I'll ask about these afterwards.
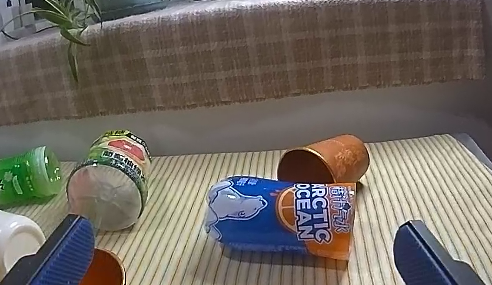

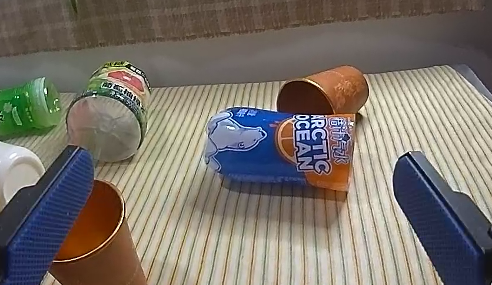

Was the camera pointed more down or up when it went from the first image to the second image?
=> Down.
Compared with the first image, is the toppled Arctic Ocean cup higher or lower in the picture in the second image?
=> Higher.
